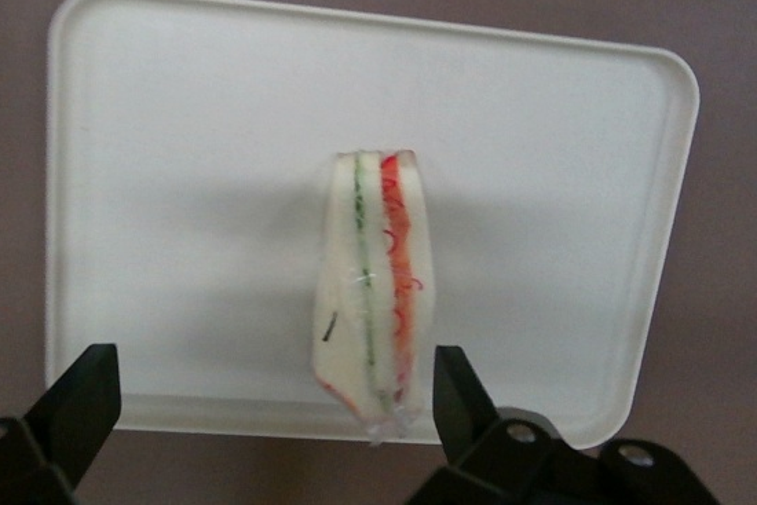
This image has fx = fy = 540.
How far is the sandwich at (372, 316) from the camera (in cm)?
30.1
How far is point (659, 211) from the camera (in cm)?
34.1
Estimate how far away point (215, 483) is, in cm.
35.7
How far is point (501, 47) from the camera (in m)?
0.316
